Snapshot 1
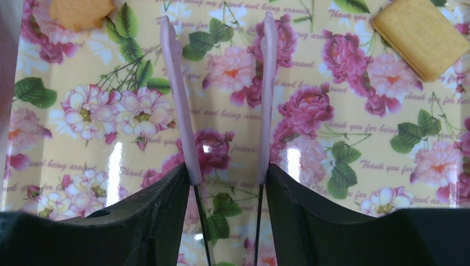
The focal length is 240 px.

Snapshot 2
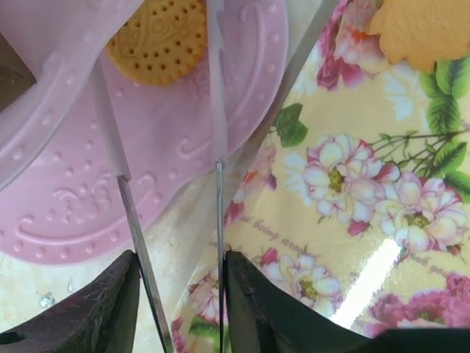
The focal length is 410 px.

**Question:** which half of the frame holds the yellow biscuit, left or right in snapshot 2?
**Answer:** left

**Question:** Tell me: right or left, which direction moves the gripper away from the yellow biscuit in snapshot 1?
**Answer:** left

